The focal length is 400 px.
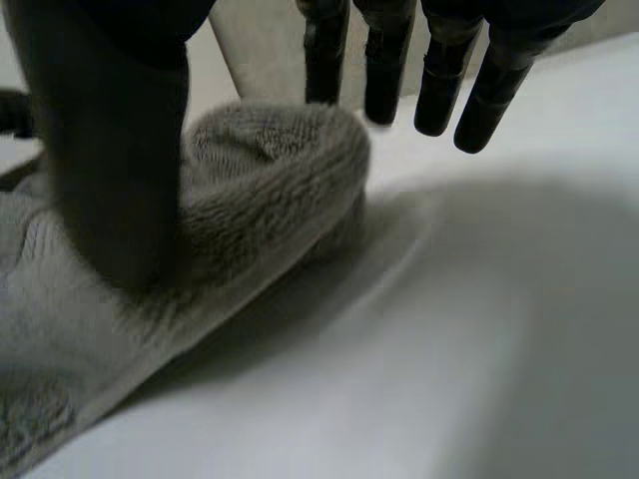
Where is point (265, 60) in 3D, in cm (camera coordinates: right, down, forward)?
(-10.1, -34.9, 77.7)

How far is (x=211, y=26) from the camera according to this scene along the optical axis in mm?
792

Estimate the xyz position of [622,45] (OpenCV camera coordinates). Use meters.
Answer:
(0.327, -0.204, 0.416)

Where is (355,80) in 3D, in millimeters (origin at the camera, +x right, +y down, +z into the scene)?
(70, -274, 689)

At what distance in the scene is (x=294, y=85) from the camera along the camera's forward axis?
766 millimetres

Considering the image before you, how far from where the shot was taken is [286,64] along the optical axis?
0.753 m

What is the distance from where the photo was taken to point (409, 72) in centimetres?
63.0

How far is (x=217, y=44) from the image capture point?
31.56 inches

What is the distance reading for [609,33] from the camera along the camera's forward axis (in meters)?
0.474

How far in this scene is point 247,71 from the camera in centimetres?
81.6

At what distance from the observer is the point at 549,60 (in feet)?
1.552

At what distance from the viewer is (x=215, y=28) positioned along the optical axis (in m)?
0.804
